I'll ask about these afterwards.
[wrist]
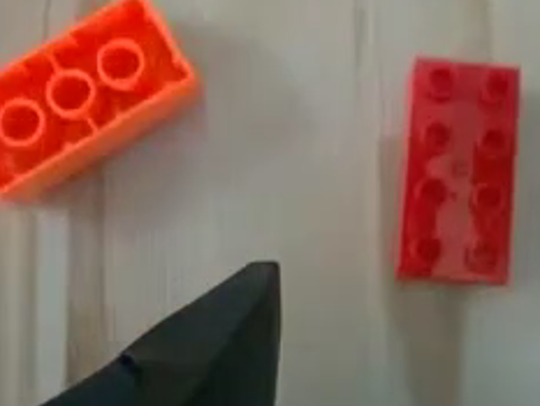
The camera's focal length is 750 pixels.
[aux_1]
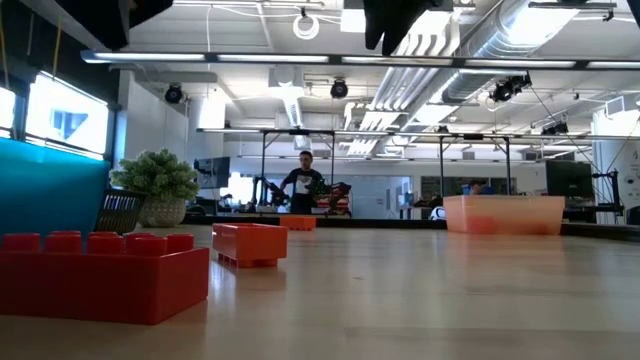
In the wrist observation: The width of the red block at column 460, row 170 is 3.1 centimeters.
